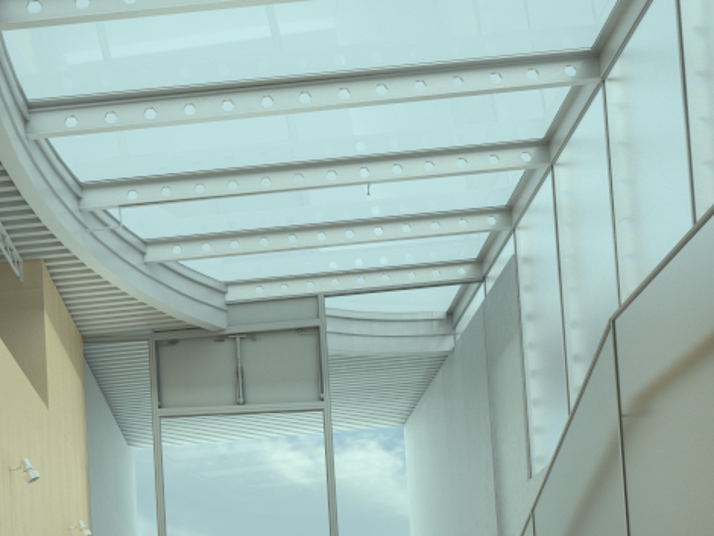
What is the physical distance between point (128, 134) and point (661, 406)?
756 cm

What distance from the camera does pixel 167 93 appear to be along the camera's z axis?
10637 mm

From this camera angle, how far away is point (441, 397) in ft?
50.4

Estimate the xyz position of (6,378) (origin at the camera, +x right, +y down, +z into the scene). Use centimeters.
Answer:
(-264, 82, 985)

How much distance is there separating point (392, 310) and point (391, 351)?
1.61 feet

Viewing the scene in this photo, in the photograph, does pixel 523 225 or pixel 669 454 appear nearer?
pixel 669 454

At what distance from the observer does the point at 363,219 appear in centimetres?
1405

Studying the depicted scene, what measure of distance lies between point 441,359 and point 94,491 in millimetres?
4329

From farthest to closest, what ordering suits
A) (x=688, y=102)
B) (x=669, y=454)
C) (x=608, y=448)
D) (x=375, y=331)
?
(x=375, y=331)
(x=688, y=102)
(x=608, y=448)
(x=669, y=454)

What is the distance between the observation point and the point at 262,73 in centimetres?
1059

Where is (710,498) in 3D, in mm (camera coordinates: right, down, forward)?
(1095, 699, 3985)

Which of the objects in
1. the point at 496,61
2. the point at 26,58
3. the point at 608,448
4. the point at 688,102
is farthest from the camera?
the point at 496,61

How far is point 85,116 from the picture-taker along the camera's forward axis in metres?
10.6

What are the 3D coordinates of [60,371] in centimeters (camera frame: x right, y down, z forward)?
(-294, 100, 1294)

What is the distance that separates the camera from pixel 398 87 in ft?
35.6

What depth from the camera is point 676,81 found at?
30.4ft

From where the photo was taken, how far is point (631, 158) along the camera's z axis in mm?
10219

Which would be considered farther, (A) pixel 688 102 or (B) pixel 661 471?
(A) pixel 688 102

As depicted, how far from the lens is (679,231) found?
9.09 meters

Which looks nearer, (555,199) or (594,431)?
(594,431)

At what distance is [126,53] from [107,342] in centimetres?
588

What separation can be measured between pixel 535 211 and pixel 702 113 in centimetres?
457

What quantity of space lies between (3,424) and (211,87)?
3070 millimetres
